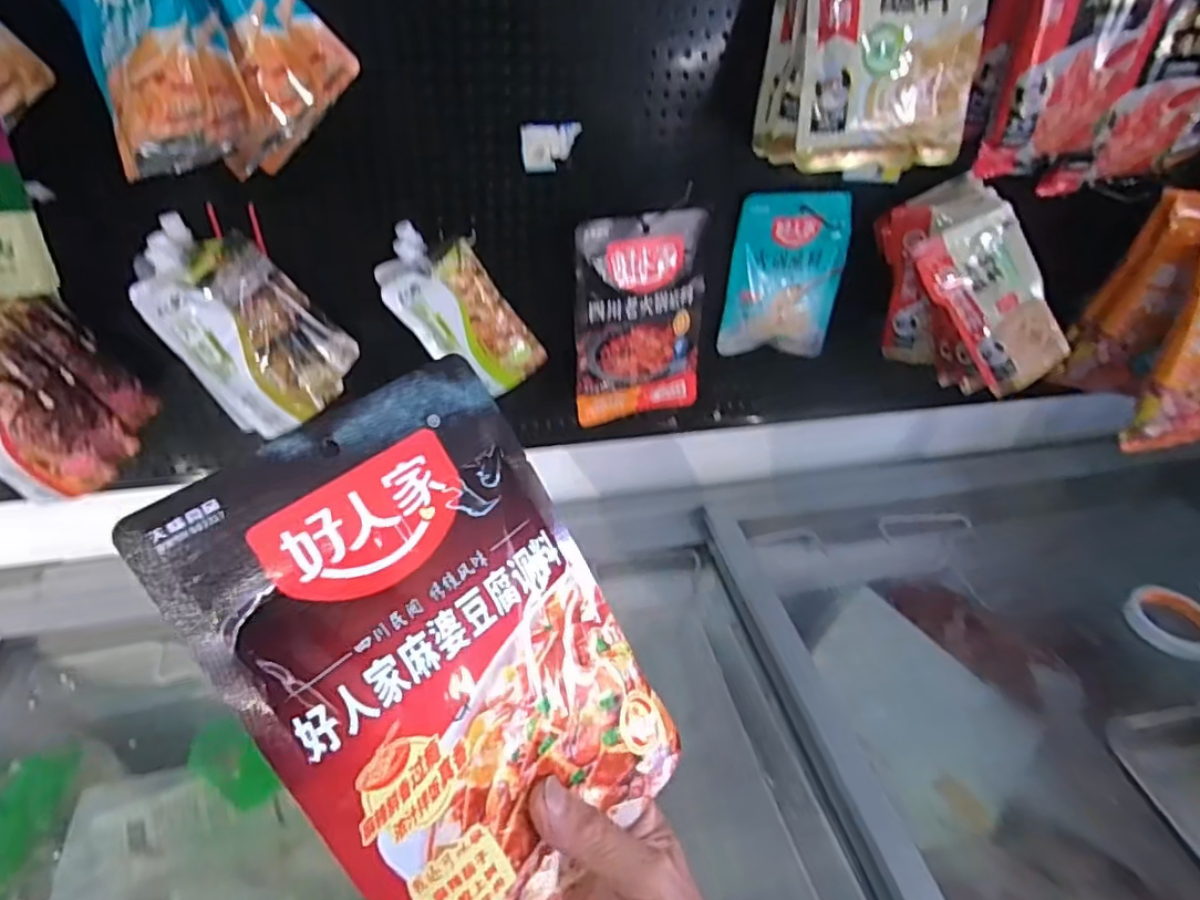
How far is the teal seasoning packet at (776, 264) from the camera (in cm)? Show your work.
Edge pixels: (804, 191), (777, 351)
Actual size ~ 18.0 cm
Apparent size = sqrt((804 - 777)**2 + (351 - 191)**2) = 162 px
Focal length ~ 660 px
Depth = focal length * actual size / apparent size = 660 * 18.0 / 162 = 73.3 cm
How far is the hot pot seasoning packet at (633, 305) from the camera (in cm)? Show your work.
Edge pixels: (641, 215), (641, 414)
Actual size ~ 21.4 cm
Apparent size = 414 - 215 = 199 px
Depth = focal length * actual size / apparent size = 660 * 21.4 / 199 = 71.0 cm
